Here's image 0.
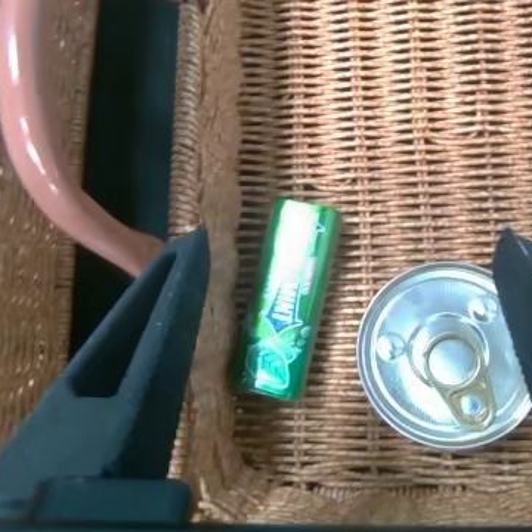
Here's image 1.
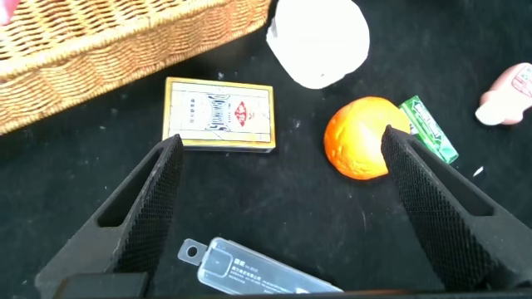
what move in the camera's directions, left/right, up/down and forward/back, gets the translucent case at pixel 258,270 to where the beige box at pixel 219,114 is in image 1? 3.4 centimeters to the left, 12.7 centimeters up, 2.2 centimeters forward
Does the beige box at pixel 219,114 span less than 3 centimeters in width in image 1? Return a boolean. False
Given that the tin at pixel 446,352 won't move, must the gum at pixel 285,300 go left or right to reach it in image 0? Right
